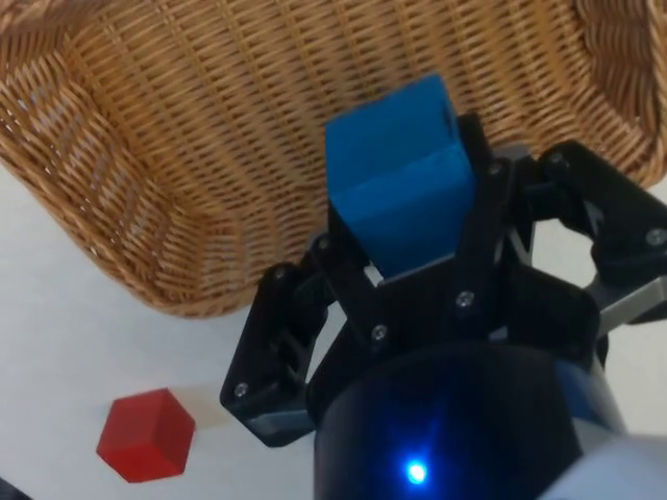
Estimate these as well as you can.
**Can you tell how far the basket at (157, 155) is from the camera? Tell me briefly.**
Approximately 355 mm.

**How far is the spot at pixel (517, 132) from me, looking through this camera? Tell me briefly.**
About 333 mm.

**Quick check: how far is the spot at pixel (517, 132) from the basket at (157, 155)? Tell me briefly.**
Just about 196 mm.

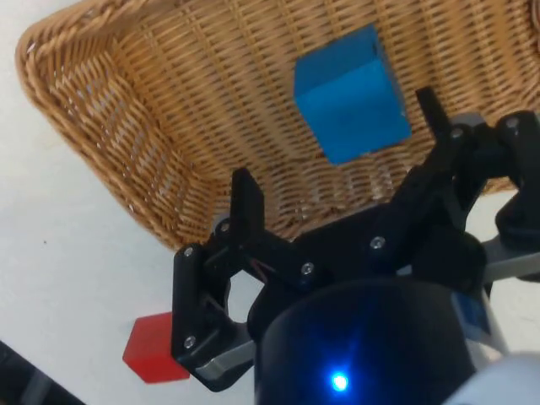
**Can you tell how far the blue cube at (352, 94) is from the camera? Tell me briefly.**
Approximately 275 mm.

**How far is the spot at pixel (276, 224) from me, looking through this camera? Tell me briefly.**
About 353 mm.

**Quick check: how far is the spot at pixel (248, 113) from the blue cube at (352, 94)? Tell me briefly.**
Just about 91 mm.

